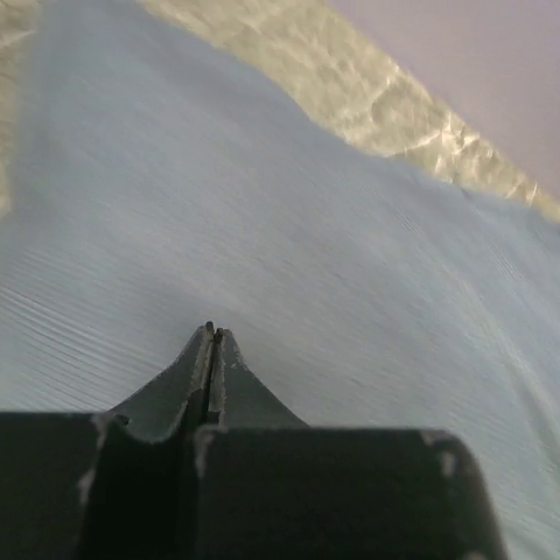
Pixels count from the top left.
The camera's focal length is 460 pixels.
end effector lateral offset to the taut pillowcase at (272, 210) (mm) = 34 right
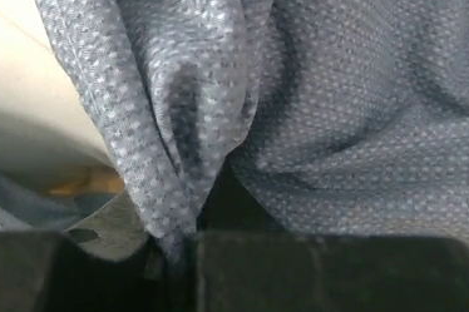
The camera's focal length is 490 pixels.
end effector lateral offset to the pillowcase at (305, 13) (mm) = 29 right
